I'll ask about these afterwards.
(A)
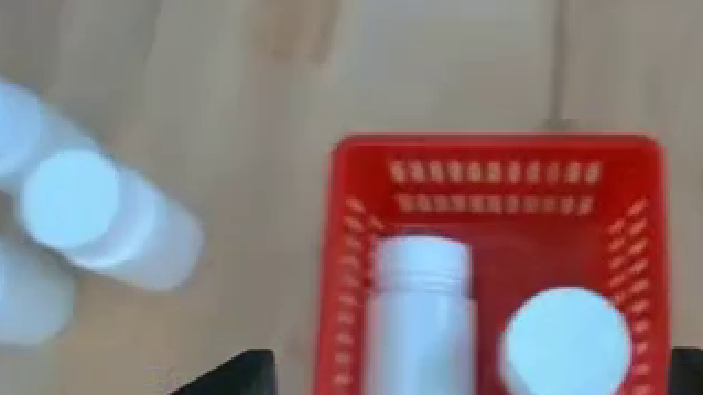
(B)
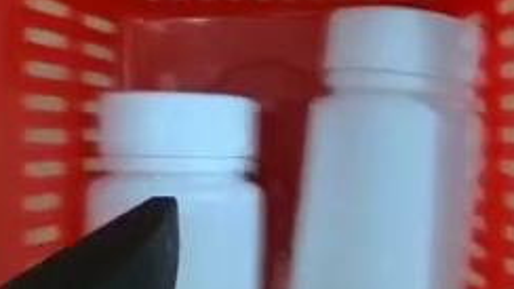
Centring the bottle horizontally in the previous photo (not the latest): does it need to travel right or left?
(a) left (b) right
b

